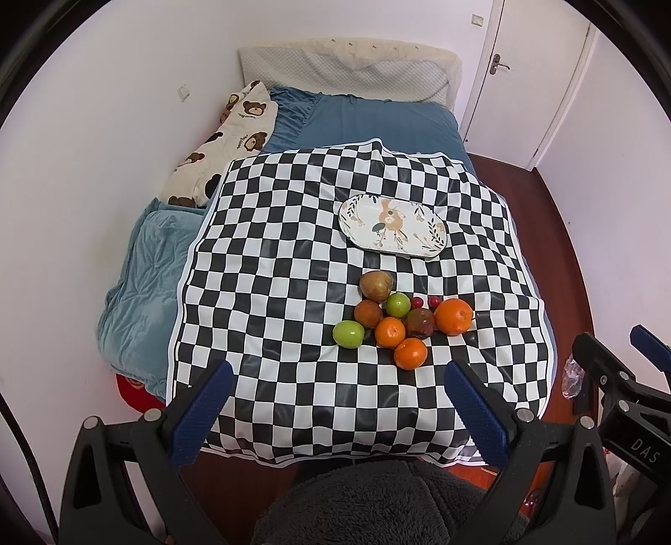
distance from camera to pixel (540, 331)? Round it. Roughly 46 centimetres.
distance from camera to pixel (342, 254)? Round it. Roughly 54 centimetres.
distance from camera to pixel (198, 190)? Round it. Roughly 96 centimetres.
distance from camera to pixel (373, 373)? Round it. Roughly 45 centimetres.
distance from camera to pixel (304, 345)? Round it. Roughly 49 centimetres.
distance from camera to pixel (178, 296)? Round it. Roughly 49 centimetres.
